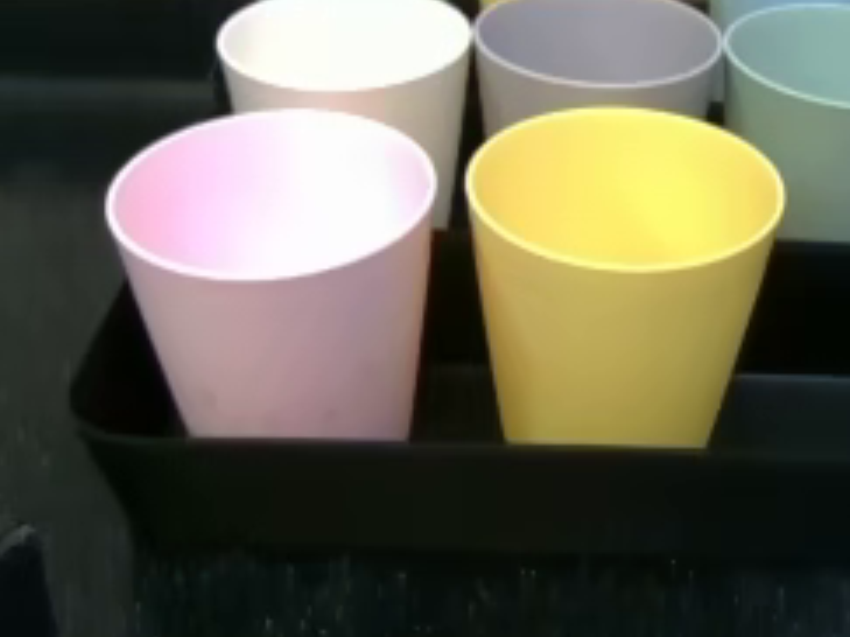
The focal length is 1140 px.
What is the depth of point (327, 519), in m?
0.274
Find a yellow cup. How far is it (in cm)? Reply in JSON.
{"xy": [627, 201], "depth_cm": 29.8}
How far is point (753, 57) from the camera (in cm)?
36.6
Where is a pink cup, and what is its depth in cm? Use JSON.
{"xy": [267, 204], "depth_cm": 29.0}
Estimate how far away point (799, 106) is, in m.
0.319
